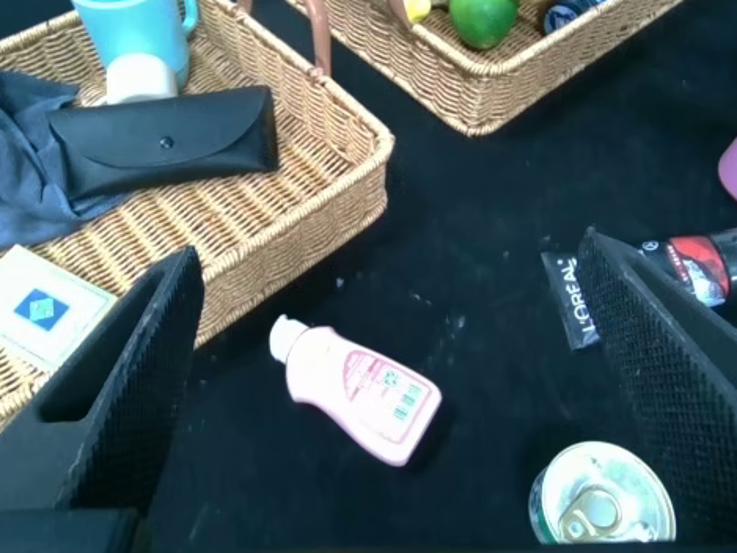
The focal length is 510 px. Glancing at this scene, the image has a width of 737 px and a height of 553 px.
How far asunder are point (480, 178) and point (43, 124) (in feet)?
1.217

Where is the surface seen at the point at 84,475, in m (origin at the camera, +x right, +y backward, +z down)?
(-0.038, -0.065, 0.026)

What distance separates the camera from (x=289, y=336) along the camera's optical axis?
12.69 inches

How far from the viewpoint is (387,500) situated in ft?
0.975

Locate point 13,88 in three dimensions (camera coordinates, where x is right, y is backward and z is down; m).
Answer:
(-0.297, -0.408, -0.157)

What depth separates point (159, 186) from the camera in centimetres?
39.5

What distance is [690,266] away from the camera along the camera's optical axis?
336mm

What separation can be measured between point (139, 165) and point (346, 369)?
225 millimetres

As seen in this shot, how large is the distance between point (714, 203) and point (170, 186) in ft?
1.429

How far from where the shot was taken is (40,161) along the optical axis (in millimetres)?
392

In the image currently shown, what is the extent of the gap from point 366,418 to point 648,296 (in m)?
0.220

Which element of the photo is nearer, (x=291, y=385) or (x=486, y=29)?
(x=291, y=385)

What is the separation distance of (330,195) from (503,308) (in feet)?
0.476

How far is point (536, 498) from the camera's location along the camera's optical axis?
0.284 meters

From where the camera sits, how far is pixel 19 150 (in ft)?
1.248

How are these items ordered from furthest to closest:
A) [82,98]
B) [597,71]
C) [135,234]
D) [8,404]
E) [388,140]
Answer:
[597,71]
[82,98]
[135,234]
[388,140]
[8,404]

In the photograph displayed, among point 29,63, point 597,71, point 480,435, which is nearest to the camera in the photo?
point 480,435

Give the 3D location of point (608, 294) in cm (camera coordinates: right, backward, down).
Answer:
(5.0, -10.7, 0.4)

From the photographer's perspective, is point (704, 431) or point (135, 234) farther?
point (135, 234)

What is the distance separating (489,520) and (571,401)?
92 mm

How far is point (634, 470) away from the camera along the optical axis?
273 millimetres

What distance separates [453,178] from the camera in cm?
42.3

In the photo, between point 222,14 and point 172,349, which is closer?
point 172,349
